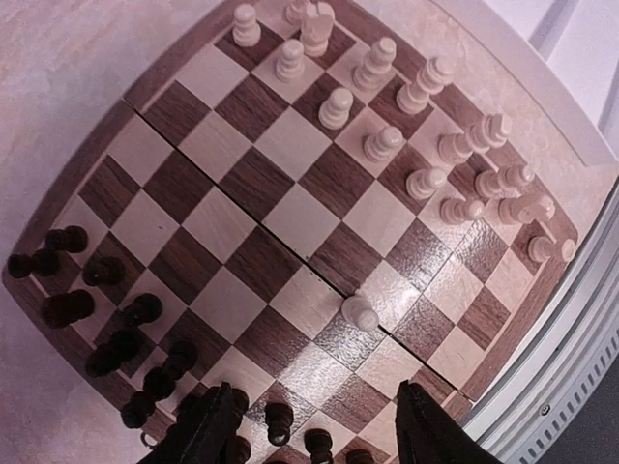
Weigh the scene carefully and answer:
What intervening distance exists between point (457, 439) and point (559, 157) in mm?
259

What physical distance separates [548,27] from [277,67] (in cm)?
26.9

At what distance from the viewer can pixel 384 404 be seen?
179 millimetres

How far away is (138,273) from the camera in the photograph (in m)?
0.167

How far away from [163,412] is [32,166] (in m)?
0.189

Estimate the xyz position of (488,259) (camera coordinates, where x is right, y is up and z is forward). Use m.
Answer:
(0.108, -0.016, 0.187)

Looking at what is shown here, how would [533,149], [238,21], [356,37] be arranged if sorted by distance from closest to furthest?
[238,21]
[356,37]
[533,149]

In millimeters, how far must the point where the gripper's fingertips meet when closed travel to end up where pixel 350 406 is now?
98

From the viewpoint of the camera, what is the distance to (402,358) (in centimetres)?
18.0

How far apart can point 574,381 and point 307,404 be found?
243 millimetres

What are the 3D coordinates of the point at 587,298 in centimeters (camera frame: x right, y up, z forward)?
(23.9, -5.7, 22.3)

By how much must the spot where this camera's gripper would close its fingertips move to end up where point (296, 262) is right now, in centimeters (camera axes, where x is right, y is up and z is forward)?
(-0.9, 3.5, 8.1)

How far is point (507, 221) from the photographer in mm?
185

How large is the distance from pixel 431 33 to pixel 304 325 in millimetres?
222

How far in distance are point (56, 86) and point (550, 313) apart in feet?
1.360

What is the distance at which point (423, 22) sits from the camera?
0.701 feet

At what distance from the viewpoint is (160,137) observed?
0.554ft

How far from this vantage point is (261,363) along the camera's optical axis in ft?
0.566

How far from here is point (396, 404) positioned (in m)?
0.179

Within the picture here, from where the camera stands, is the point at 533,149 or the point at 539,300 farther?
the point at 533,149

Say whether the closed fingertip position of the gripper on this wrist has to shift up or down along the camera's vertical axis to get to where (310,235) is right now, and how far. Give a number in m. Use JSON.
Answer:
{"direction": "up", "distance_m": 0.049}

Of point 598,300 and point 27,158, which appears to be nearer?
point 27,158

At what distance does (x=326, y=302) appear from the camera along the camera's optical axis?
0.176 meters

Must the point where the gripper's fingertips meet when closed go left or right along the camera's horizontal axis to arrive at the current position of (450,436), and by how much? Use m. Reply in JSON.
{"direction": "right", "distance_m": 0.030}

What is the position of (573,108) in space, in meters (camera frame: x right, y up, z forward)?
(0.198, 0.094, 0.193)

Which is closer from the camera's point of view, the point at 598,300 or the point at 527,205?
the point at 527,205

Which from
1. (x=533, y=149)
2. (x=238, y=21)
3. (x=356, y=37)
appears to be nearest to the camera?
(x=238, y=21)
